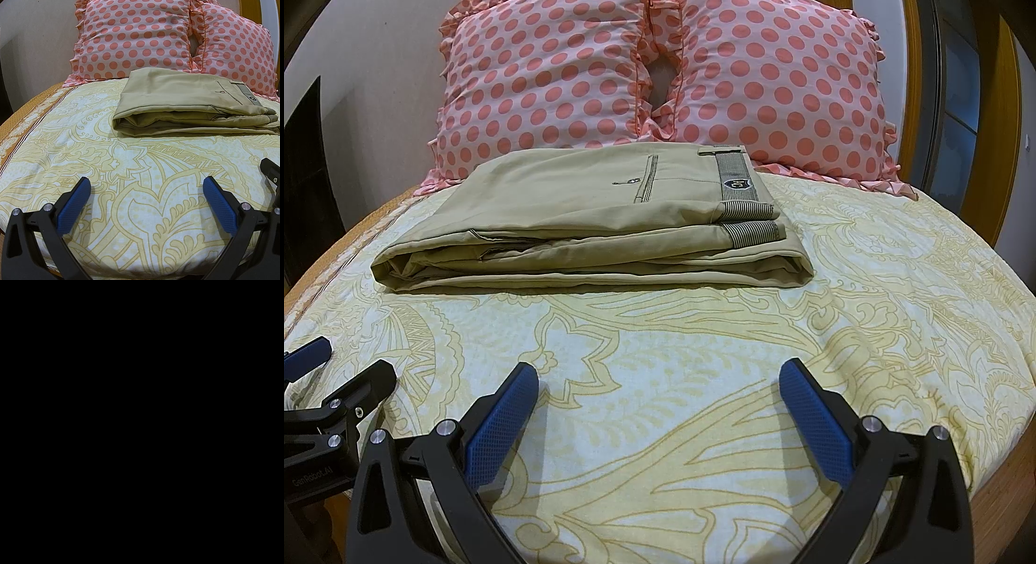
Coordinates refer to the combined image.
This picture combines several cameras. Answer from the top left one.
Comparing how far the yellow patterned bedsheet at x=126, y=174 and the point at x=139, y=135 are from the camera, the farther is the point at x=139, y=135.
The point at x=130, y=237 has a depth from the camera of 7.8 cm.
The z-distance from the camera to the point at x=237, y=81 is 28.7 cm.
